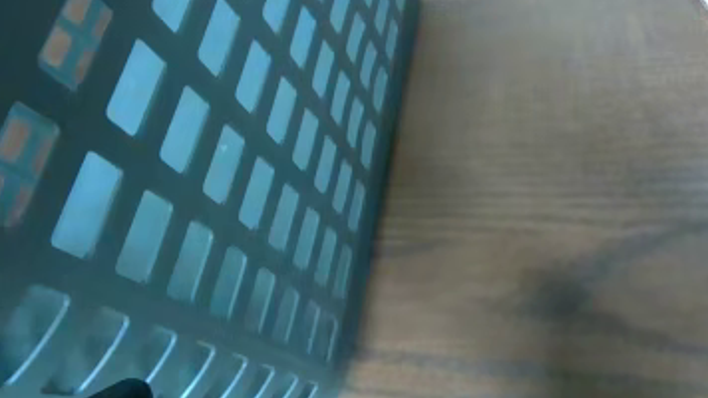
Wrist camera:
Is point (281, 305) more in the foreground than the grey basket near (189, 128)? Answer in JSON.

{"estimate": false}

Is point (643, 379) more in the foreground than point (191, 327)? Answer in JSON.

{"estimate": false}

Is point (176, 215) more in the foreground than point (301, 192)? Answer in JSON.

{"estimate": true}

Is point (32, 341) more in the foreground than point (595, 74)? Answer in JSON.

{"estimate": true}

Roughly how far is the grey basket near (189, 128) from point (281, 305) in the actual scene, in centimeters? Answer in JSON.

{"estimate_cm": 8.9}

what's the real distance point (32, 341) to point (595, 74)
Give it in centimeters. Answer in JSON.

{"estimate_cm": 31.3}

